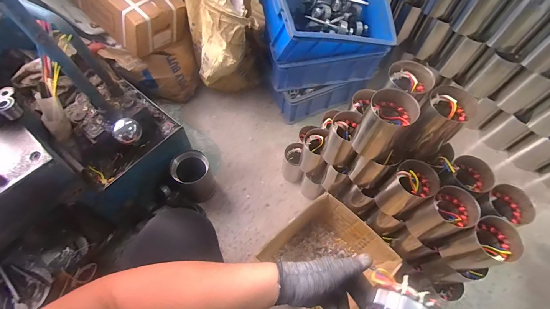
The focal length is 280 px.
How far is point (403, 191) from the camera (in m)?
0.64
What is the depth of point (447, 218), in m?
0.61
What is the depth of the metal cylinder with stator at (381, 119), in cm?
60.9
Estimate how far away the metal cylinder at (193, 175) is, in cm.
93.5
